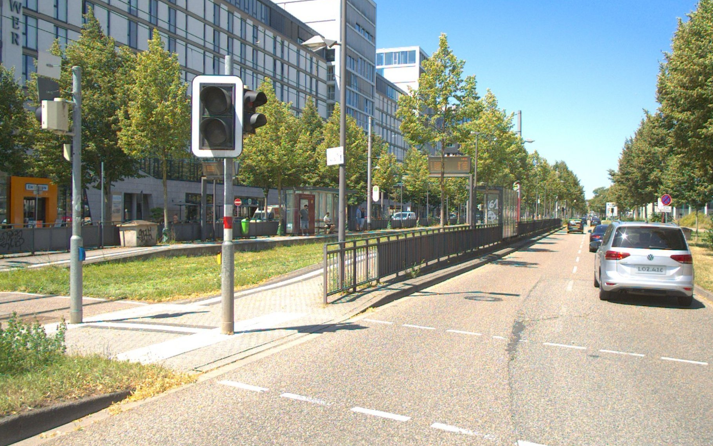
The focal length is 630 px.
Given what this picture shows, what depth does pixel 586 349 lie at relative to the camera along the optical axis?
8.09 metres

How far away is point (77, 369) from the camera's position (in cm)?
526

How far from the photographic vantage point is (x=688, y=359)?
7560 mm

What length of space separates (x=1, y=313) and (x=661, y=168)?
64731mm

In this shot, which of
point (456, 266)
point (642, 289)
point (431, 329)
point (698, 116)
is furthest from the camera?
point (698, 116)

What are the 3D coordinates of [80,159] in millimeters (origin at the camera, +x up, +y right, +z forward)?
(3546, -16284, 37633)

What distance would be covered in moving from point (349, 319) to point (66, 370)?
17.0ft

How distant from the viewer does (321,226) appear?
37.8 m

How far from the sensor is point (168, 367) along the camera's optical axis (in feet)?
19.4

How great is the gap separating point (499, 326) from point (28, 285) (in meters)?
10.3

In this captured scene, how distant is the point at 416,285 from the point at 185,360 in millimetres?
8199

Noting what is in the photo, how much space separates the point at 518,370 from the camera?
6878mm

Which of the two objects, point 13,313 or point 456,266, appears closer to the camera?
point 13,313

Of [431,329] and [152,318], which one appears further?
[152,318]

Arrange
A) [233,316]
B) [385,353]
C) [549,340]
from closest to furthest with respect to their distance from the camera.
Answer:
1. [385,353]
2. [549,340]
3. [233,316]

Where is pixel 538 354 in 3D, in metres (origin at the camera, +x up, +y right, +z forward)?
(-1.54, 2.23, 7.70)

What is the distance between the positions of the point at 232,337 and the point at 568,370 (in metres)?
4.10

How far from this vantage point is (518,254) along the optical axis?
1159 inches

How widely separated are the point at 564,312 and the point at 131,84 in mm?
35231

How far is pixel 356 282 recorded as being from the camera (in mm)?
12399

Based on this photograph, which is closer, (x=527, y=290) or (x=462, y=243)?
(x=527, y=290)

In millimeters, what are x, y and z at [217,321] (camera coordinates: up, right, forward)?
(-1395, -2065, 9477)

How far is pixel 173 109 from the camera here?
2514 centimetres
